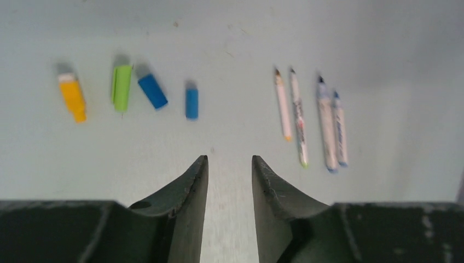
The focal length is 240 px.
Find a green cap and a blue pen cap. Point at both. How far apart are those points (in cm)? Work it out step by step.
Green cap: pixel (123, 70), depth ~ 20.5 cm
Blue pen cap: pixel (147, 82), depth ~ 21.3 cm
Offset in the image plane ~ 2.0 cm
Depth offset = 21.3 - 20.5 = 0.8 cm
Straight-line distance = sqrt(offset in the image plane**2 + depth offset**2) = sqrt(2.0**2 + 0.8**2) = 2.2 cm
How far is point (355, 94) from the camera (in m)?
0.328
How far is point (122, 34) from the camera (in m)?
0.206
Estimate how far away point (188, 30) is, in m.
0.225
